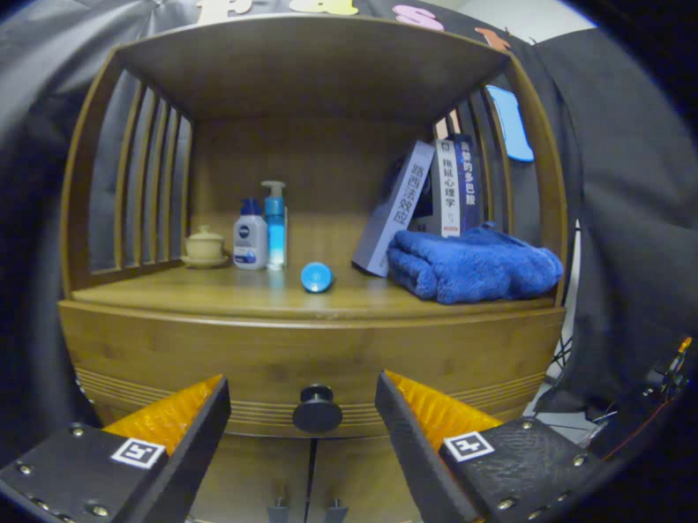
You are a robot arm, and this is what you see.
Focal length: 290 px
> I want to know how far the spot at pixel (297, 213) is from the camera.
Looks like 57.0 cm.
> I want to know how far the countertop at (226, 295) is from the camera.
Looks like 26.9 cm.
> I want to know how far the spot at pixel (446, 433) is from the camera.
Looks like 8.7 cm.
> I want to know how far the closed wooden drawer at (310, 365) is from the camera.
Looks like 21.4 cm.
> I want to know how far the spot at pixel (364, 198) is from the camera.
Looks like 58.5 cm.
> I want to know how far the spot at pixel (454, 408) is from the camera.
Looks like 10.4 cm.
